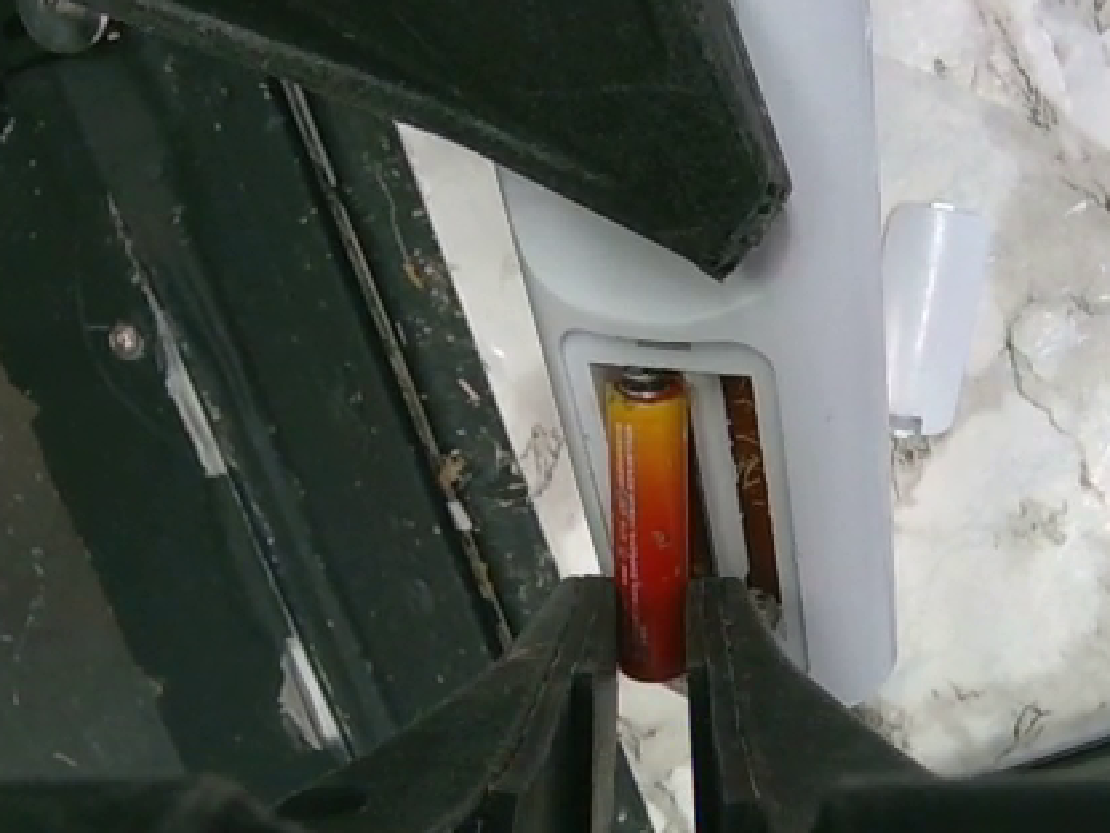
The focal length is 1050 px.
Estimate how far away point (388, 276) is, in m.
0.314
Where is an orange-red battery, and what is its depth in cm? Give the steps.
Position in the image: (647, 401)
Opposite edges: (611, 527), (689, 523)
Size in the image = √((689 − 611)² + (527 − 523)²) = 78 px
Physical size ≈ 1.0 cm
Distance from the camera = focal length × physical size ÷ size in the image = 1050 × 1.0 ÷ 78 = 13.5 cm
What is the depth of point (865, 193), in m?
0.113
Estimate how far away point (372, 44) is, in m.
0.095
